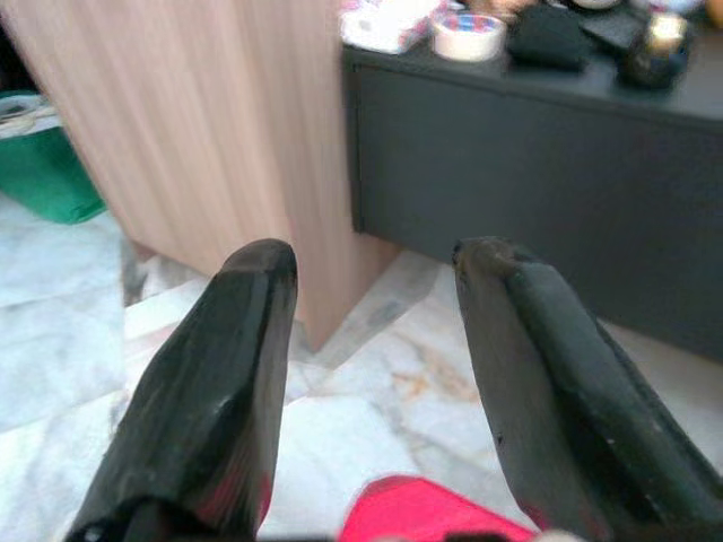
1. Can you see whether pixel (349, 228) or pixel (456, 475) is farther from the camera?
Pixel (349, 228) is further away.
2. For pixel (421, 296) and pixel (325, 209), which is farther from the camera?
The farther one is pixel (421, 296).
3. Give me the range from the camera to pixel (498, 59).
0.605 m from the camera.
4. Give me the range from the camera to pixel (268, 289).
Somewhere near 0.071 m.
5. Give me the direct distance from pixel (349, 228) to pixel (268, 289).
roughly 0.798 m
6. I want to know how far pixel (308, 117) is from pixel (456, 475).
roughly 0.615 m
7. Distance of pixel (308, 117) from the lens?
Somewhere near 0.656 m.
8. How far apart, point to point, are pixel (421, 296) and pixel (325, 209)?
Around 0.358 m.
